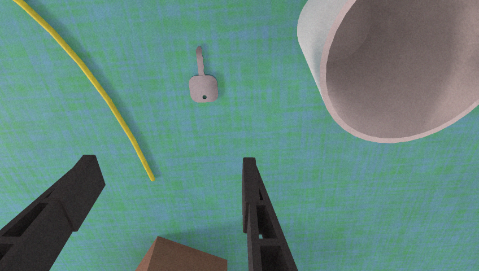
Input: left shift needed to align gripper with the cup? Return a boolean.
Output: false
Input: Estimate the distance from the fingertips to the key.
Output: roughly 13.2 centimeters
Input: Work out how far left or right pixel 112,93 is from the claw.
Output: Just about 8.7 centimeters left.
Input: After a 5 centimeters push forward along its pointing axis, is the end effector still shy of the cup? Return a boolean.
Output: true
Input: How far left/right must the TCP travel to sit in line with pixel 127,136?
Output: Should be 8.3 centimeters left.
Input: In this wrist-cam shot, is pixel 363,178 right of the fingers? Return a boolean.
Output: true
